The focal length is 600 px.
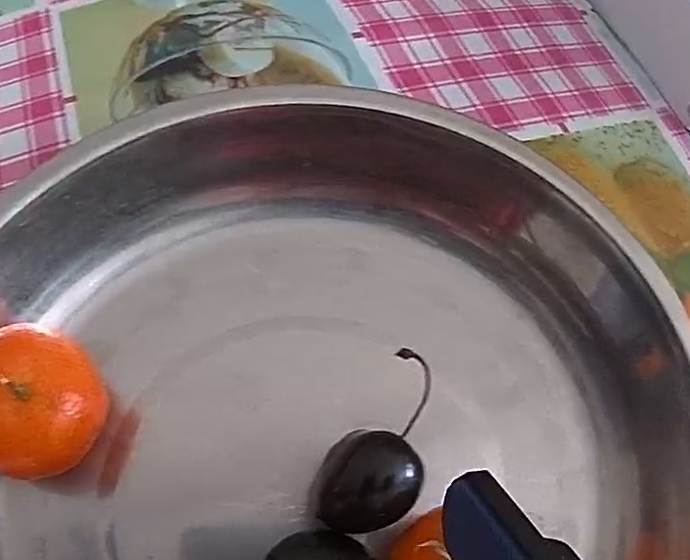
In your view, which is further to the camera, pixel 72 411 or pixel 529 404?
pixel 529 404

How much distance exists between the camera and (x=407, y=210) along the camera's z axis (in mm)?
189

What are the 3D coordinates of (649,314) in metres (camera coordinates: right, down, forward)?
(0.091, 0.009, 0.162)

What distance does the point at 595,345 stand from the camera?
17.4 centimetres

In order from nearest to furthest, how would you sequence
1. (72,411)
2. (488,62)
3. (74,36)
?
(72,411) < (74,36) < (488,62)

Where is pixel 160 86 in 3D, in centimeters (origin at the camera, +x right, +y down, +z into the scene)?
(-6.7, -7.4, 21.1)

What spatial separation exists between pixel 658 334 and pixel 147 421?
5.87 inches

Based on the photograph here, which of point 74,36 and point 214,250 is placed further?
point 74,36

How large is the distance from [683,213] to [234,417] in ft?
0.633

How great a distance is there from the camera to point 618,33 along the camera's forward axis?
266 mm

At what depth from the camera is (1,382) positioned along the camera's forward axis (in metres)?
0.121

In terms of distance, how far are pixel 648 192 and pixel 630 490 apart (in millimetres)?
119

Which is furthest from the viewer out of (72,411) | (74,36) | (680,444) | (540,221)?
(74,36)

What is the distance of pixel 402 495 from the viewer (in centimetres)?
13.6

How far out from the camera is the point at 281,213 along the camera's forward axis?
7.30 inches

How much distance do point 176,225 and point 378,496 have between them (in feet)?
0.324

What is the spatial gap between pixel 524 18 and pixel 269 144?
0.524 feet

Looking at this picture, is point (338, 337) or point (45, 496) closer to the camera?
point (45, 496)

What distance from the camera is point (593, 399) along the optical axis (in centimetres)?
17.2

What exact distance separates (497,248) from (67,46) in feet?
0.604

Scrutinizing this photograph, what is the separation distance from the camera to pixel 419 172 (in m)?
0.184

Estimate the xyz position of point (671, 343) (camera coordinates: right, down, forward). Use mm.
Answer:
(97, 17, 157)

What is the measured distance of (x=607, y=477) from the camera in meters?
0.163
